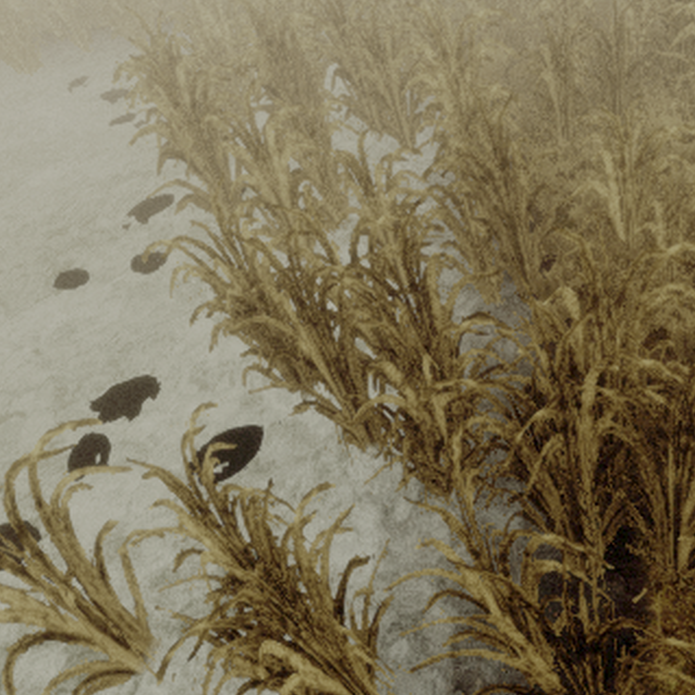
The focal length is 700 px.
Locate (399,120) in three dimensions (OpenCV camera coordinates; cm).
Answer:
(60, -257, 753)

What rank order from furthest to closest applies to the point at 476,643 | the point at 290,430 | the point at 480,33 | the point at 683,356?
the point at 480,33
the point at 290,430
the point at 683,356
the point at 476,643

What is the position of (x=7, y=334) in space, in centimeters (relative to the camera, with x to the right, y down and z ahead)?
(-332, -22, 757)

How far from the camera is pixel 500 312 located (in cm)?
570

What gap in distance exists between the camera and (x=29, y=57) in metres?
12.4

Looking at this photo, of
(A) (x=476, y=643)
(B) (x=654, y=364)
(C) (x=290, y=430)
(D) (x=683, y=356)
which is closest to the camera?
(B) (x=654, y=364)

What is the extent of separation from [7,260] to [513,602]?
7.29 m

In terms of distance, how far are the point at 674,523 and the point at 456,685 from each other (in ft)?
4.72

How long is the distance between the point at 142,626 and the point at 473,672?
1910 millimetres

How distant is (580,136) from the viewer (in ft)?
21.3

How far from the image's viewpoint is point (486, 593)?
9.92 ft

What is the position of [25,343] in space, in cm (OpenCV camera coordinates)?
(-308, -13, 740)

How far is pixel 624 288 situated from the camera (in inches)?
132

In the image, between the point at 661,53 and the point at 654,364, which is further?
the point at 661,53

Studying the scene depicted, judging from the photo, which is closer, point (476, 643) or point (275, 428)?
point (476, 643)

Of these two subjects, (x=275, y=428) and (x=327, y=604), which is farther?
(x=275, y=428)

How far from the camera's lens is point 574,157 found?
6313 mm

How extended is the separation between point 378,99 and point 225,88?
2.31 m

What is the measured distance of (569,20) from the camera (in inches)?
280

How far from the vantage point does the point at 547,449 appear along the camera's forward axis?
336cm

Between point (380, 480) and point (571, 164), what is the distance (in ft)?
11.6

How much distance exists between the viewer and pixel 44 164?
33.1 ft

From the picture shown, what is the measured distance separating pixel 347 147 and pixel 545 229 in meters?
3.50
